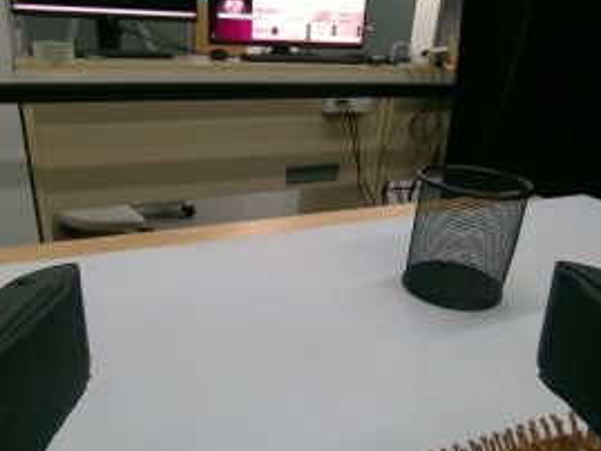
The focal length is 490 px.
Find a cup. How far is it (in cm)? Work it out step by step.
Location: (470, 197)
Edge pixels: (412, 230), (514, 245)
Span in the image = √((514 − 412)² + (245 − 230)²) = 103 px
Actual span ≈ 7.7 cm
Distance from the camera = focal length × actual span ÷ span in the image = 490 × 7.7 ÷ 103 = 36.6 cm
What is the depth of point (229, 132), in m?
1.55
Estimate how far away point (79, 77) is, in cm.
129.3
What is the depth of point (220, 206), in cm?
241.9
